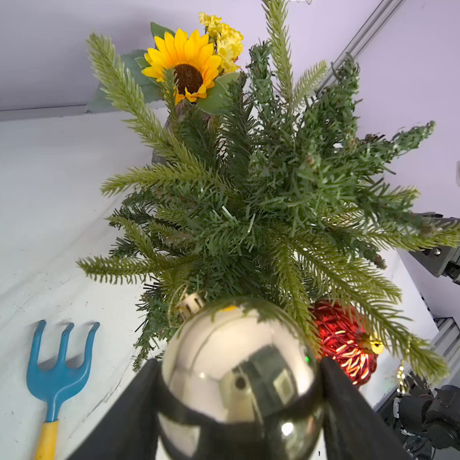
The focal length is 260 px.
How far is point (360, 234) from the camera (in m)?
0.170
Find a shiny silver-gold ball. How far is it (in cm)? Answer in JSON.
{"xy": [239, 391], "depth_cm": 6.9}
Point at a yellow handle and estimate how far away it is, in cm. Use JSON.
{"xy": [48, 438], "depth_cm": 30.9}
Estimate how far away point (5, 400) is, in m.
0.318
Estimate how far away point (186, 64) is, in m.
0.272
